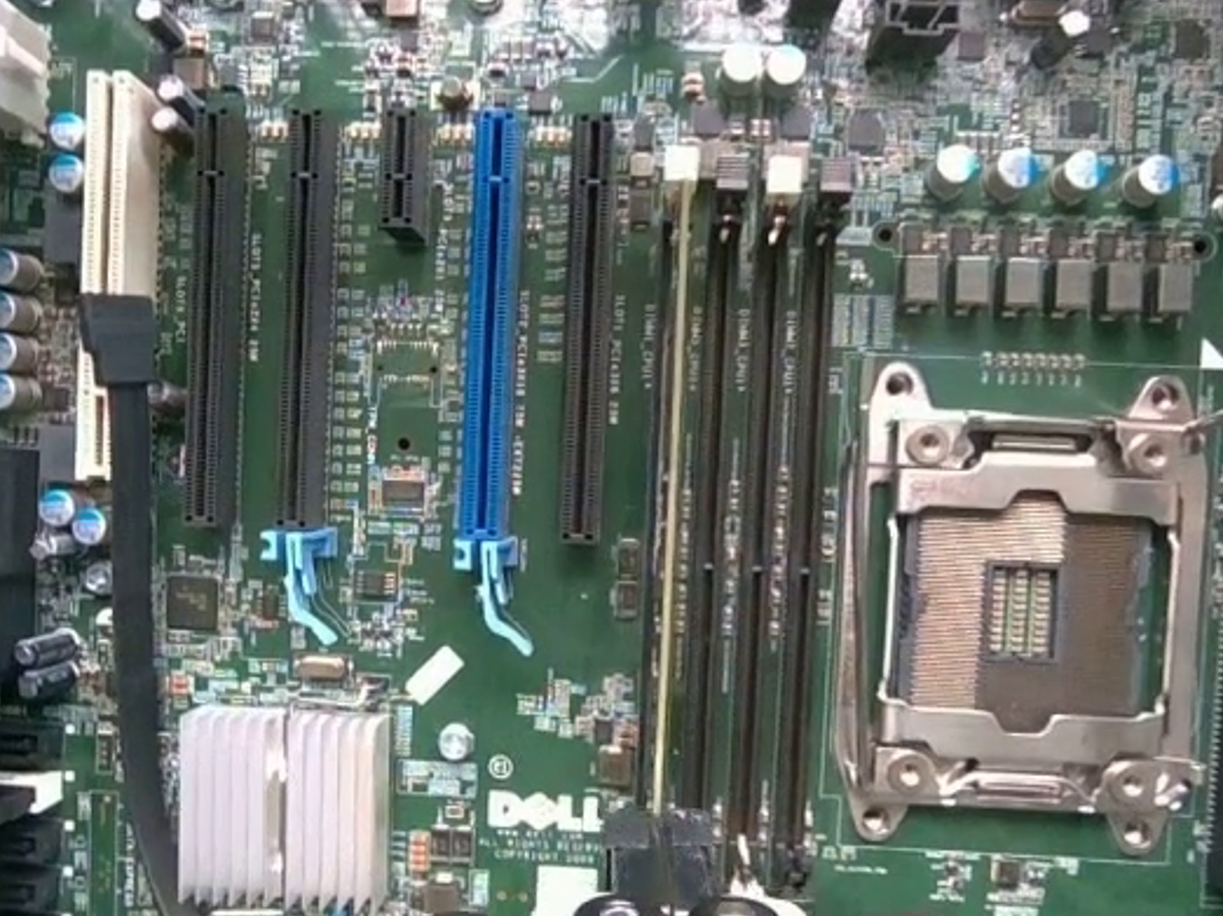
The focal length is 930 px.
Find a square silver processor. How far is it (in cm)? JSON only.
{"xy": [1046, 542], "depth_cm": 19.5}
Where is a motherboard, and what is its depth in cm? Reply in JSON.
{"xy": [701, 354], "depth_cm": 19.9}
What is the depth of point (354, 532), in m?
0.205
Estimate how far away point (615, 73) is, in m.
0.199
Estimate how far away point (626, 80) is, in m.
0.199
